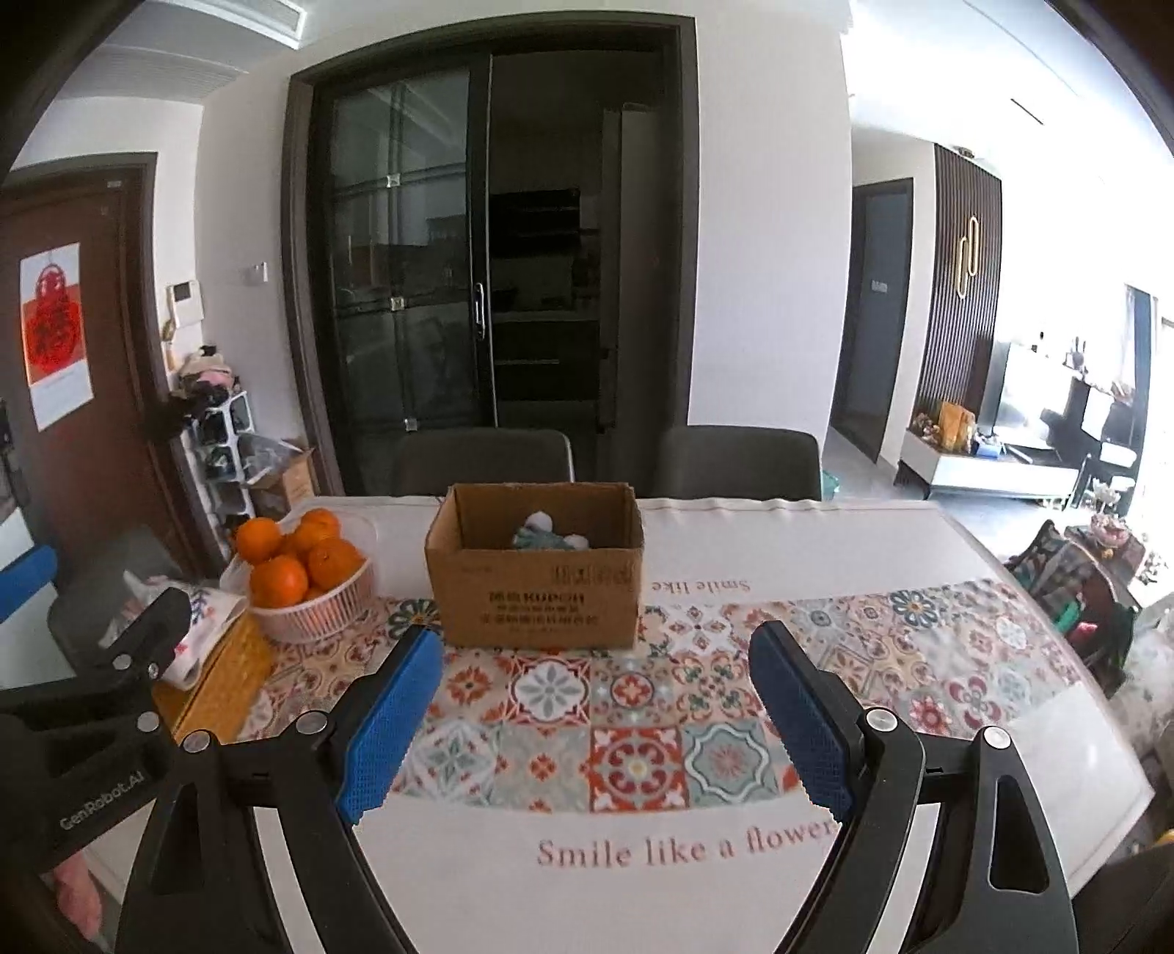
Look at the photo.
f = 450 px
[request] Measure the width of the open cardboard box from the image. Report lengths in centimetres. Answer in JSON.
[reply] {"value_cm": 22.9}
[request] What's nearer the camera in this picture, the open cardboard box or the small grey-and-white soft toy? Answer in JSON.
[reply] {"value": "open cardboard box"}
